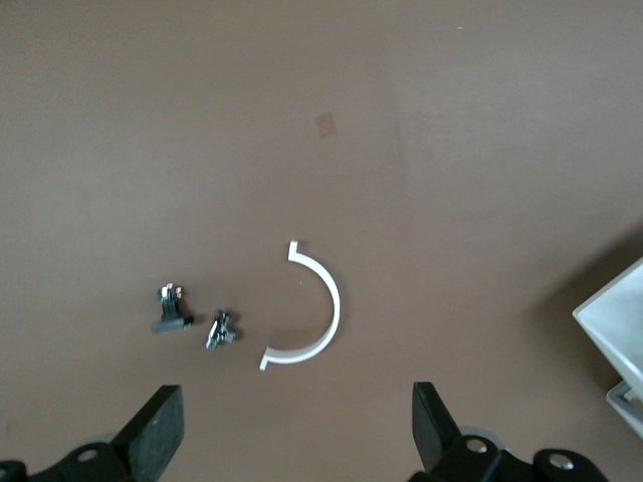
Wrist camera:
Pixel [578, 465] lies at roughly 9.2 cm from the camera.
Judging by eye, pixel [139, 250] is 56.8 cm from the camera.
Pixel [400, 23] has a depth from the camera of 51.0 cm.
In camera coordinates, pixel [101, 426] has a depth of 61.1 cm.
